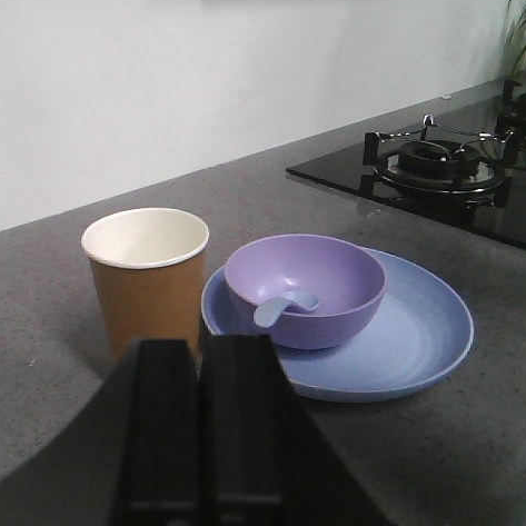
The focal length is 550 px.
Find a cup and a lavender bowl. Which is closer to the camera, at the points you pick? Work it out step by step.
Cup: pixel (146, 252), depth ≈ 42.0 cm
Lavender bowl: pixel (340, 273), depth ≈ 50.6 cm
Compare the depths: 42.0 < 50.6
Answer: cup
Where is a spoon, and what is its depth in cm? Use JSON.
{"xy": [269, 311], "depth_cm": 38.3}
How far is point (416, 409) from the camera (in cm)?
39.2
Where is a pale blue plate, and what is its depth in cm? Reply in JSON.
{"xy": [417, 337], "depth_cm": 45.2}
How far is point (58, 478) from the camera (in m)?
0.07
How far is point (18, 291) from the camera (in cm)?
55.0
